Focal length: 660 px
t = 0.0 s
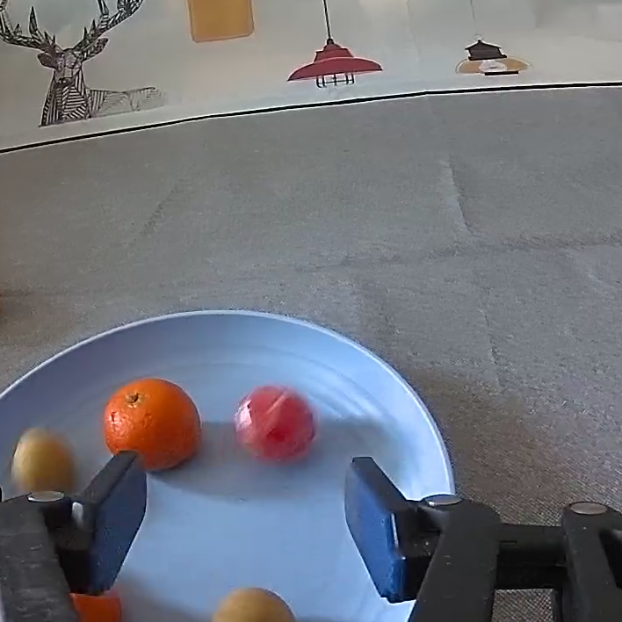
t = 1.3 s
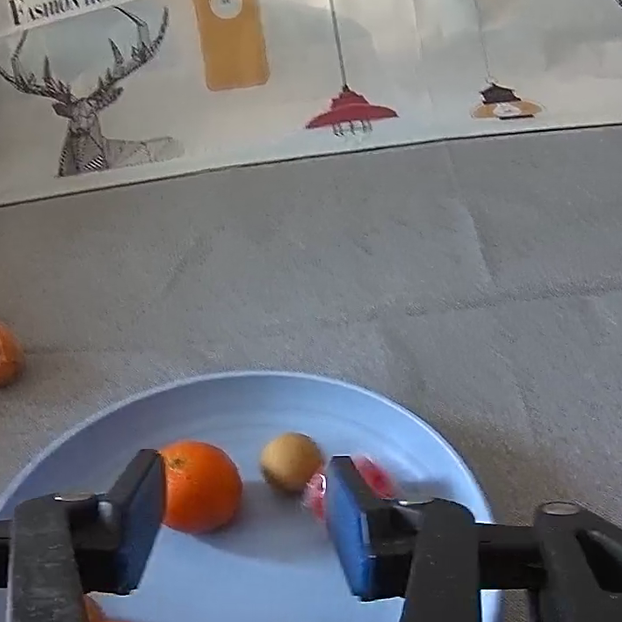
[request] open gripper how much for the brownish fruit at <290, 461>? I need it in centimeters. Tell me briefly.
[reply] Around 2.5cm, I'd say.
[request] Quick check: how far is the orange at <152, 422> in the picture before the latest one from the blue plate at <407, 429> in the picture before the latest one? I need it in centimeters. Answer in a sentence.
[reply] That's roughly 9.4cm.
